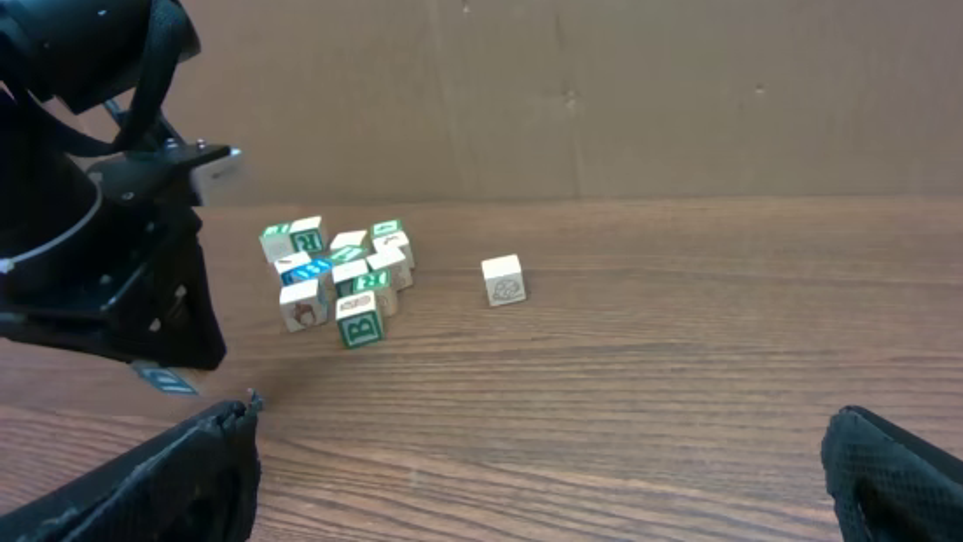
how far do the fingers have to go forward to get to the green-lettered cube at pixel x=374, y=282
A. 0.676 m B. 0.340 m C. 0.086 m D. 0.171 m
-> B. 0.340 m
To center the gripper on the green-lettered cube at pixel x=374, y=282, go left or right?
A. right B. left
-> B. left
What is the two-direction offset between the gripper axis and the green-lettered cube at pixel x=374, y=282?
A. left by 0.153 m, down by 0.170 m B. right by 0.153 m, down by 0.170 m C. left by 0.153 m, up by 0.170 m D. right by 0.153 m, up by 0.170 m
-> A. left by 0.153 m, down by 0.170 m
